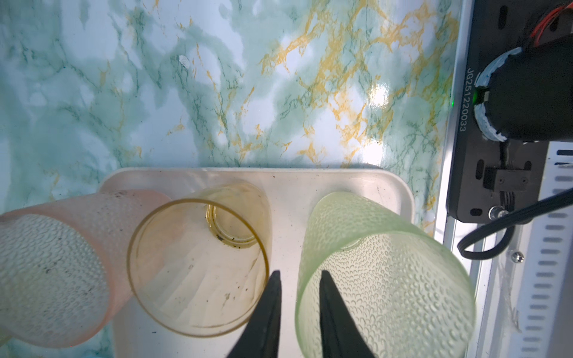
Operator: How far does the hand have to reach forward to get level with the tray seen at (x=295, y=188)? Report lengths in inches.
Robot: 3.5 in
